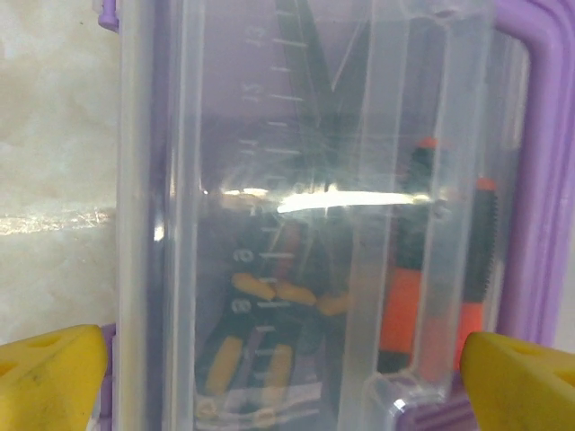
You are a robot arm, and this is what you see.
which farther the spot at pixel (x=71, y=293) or the spot at pixel (x=480, y=364):
the spot at pixel (x=71, y=293)
nearest pick (the spot at pixel (x=502, y=388), the spot at pixel (x=66, y=59)):
the spot at pixel (x=502, y=388)
the spot at pixel (x=117, y=136) distance from viewpoint:
173 millimetres
the spot at pixel (x=62, y=261) depth value:
173 millimetres
